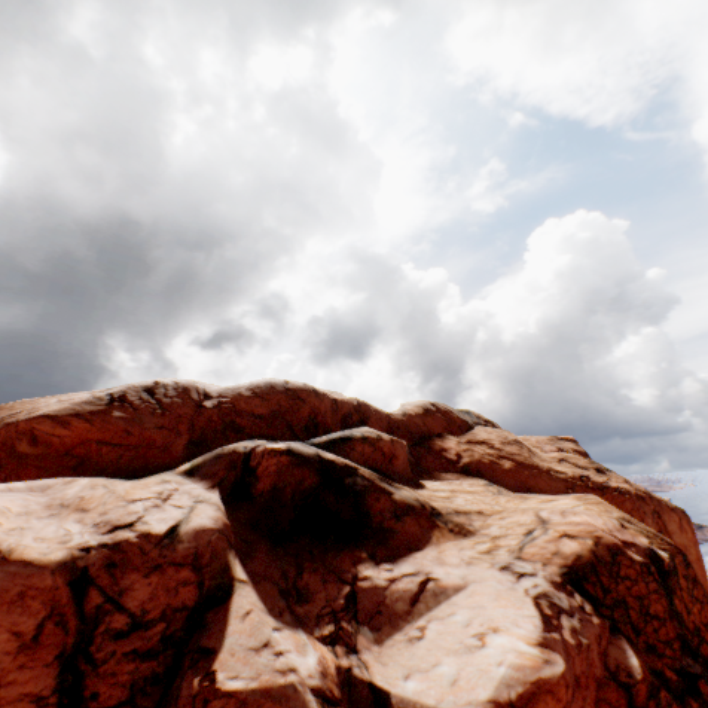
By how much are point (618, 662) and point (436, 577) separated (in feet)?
18.4

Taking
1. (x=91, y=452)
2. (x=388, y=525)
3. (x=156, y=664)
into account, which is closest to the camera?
(x=156, y=664)

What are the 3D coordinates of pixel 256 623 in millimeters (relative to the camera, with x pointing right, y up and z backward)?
(-2781, -7711, -13759)

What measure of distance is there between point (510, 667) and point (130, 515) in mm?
12643

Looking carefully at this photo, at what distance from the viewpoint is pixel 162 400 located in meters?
26.0

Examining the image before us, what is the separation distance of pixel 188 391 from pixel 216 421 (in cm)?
300

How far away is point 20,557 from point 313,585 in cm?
879

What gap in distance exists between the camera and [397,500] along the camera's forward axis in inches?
830

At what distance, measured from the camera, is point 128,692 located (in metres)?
13.1

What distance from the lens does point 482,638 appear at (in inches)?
542

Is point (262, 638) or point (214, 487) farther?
point (214, 487)

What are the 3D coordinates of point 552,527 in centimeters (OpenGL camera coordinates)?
(794, -704, -1954)

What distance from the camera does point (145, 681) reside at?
13.3m

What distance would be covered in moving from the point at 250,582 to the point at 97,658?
4510 millimetres

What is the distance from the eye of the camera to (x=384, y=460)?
85.8 feet

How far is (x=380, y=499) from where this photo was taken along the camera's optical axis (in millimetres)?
20816

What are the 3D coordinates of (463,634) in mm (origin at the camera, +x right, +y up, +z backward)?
(3166, -8231, -14263)

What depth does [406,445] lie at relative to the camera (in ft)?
100

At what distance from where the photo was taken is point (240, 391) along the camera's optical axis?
2775 cm

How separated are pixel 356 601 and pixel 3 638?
985cm

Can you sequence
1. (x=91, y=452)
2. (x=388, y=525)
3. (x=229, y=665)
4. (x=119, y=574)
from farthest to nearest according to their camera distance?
(x=91, y=452), (x=388, y=525), (x=119, y=574), (x=229, y=665)

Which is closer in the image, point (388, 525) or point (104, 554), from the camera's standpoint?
point (104, 554)

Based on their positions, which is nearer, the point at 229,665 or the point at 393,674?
the point at 229,665
